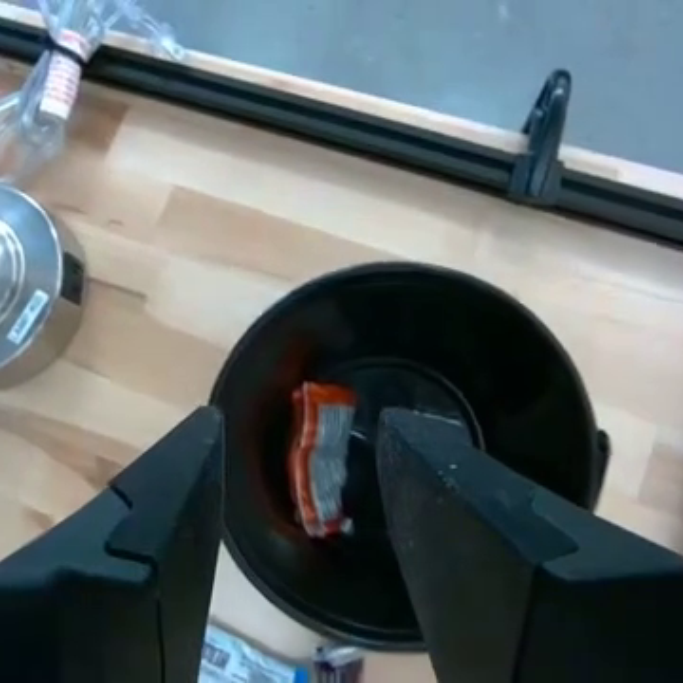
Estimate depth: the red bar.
0.332 m
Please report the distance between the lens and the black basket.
0.295 m
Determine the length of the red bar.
0.082 m
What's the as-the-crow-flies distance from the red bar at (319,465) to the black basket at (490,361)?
0.104 m
